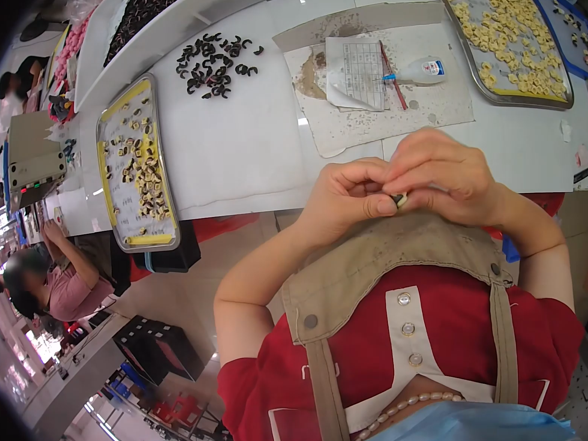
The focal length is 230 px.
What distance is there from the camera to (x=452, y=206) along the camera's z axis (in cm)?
16.2

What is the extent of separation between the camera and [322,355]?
0.557 ft

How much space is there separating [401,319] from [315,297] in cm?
8.5

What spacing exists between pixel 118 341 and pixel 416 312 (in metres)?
2.847

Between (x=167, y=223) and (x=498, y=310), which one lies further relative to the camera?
(x=167, y=223)

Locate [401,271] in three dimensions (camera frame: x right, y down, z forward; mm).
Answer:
(100, 48, 195)

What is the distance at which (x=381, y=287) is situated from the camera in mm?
199

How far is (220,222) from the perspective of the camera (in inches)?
38.72

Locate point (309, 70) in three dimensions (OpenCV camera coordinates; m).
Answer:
(0.016, -0.198, 0.257)

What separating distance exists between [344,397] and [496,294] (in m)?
0.161

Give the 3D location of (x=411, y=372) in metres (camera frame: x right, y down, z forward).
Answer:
(0.090, 0.122, 0.135)

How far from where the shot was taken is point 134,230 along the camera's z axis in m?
0.438

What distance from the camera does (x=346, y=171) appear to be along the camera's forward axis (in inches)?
7.90

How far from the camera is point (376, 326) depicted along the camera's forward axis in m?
0.184

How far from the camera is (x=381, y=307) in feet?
0.631

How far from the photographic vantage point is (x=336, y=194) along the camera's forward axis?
20.9 cm

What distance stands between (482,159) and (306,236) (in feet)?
0.588

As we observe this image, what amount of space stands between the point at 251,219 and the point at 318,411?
3.192ft

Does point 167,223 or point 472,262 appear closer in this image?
point 472,262

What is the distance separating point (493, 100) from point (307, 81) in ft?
0.858
